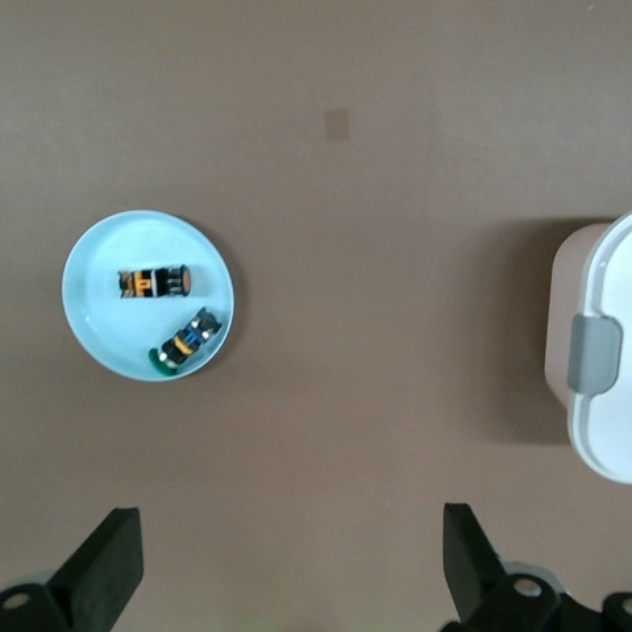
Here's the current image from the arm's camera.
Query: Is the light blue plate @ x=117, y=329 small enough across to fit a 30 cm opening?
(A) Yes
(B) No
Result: (A)
